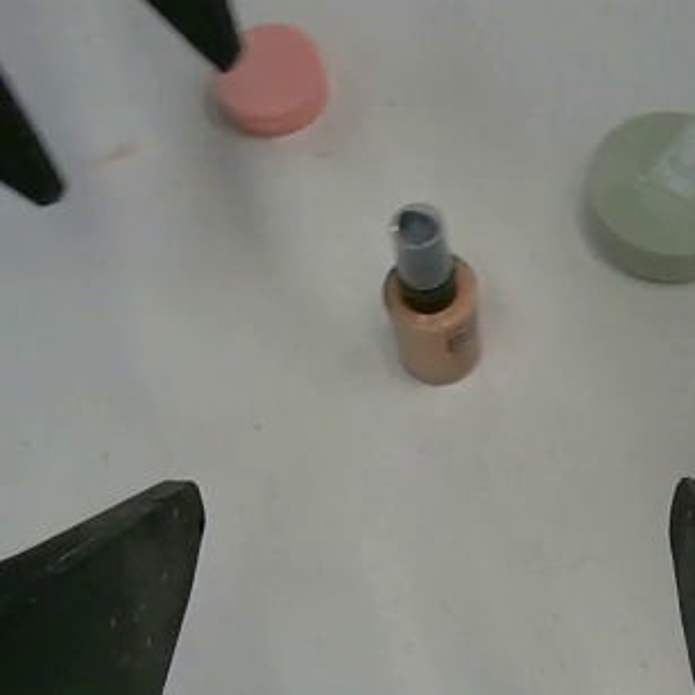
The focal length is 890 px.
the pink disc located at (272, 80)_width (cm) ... 6
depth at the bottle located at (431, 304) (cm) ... 33
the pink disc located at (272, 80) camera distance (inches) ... 17
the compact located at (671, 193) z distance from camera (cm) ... 38
